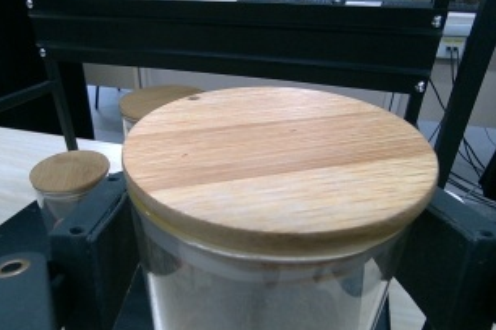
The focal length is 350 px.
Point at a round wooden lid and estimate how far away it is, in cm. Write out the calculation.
Pixel: (277, 172)
Opposite edges: (125, 173), (436, 173)
Size in the image = 436 − 125 = 311 px
Physical size ≈ 5.6 cm
Distance from the camera = focal length × physical size ÷ size in the image = 350 × 5.6 ÷ 311 = 6.3 cm
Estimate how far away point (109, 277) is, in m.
0.072
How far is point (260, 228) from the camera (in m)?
0.051
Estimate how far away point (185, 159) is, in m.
0.067
